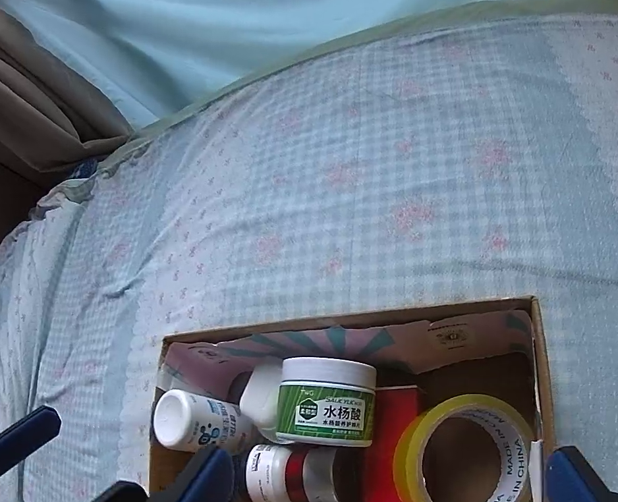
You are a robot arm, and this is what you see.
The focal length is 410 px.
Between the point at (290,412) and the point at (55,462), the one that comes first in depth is the point at (290,412).
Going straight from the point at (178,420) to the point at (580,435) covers 11 in.
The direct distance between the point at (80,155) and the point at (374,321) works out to 37 in.
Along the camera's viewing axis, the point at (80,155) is 35 in out.
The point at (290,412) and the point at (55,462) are 22 in apart.
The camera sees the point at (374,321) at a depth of 9 in.
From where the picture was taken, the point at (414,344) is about 10 in away.
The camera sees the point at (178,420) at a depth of 11 in.
